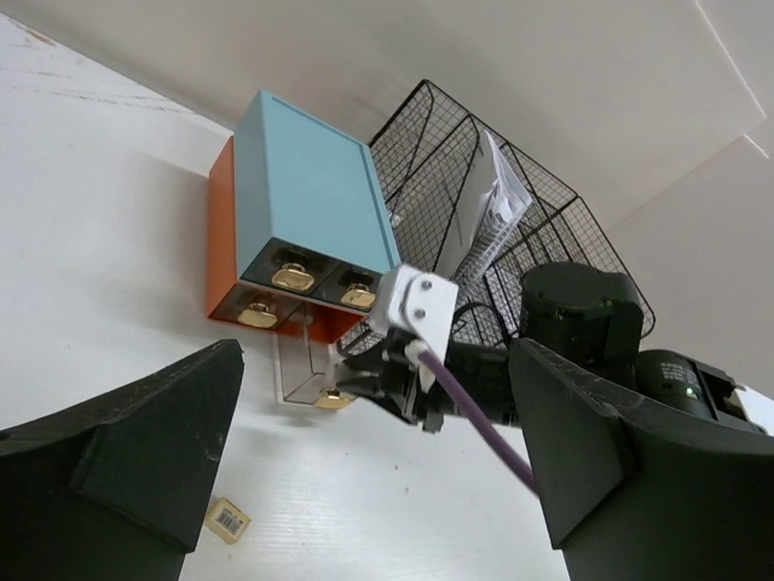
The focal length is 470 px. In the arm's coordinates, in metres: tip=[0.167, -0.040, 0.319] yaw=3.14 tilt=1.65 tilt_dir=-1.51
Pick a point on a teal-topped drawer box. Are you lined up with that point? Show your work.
Teal-topped drawer box: at (316, 239)
Where the gripper would land if lowered straight down: (100, 577)
Offset right in the picture ≈ 0.051 m
Offset up in the picture ≈ 0.265 m
Picture right, in the arm's axes = (cos(yaw), sin(yaw)) = (cos(3.14), sin(3.14)) = (-1.000, 0.002)
Picture up, in the arm's axes = (-sin(yaw), cos(yaw)) = (-0.002, -1.000)
Move = offset right × picture right + offset up × picture up = 0.051 × (-1.000, 0.002) + 0.265 × (-0.002, -1.000) = (-0.052, -0.265) m
Goal = tip + move = (0.167, -0.040) + (-0.052, -0.265) = (0.115, -0.305) m
Length of the move = √((-0.052)² + (-0.265)²) = 0.270 m
Lined up (within 0.02 m)? 0.270 ≥ 0.02, so no
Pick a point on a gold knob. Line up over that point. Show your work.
Gold knob: at (292, 277)
Where the gripper would land if lowered straight down: (100, 577)
Offset right in the picture ≈ 0.047 m
Offset up in the picture ≈ 0.236 m
Picture right, in the arm's axes = (cos(yaw), sin(yaw)) = (cos(3.14), sin(3.14)) = (-1.000, 0.002)
Picture up, in the arm's axes = (-sin(yaw), cos(yaw)) = (-0.002, -1.000)
Move = offset right × picture right + offset up × picture up = 0.047 × (-1.000, 0.002) + 0.236 × (-0.002, -1.000) = (-0.047, -0.236) m
Goal = tip + move = (0.167, -0.040) + (-0.047, -0.236) = (0.120, -0.276) m
Length of the move = √((-0.047)² + (-0.236)²) = 0.241 m
Already lined up (within 0.02 m)? 0.241 ≥ 0.02, so no
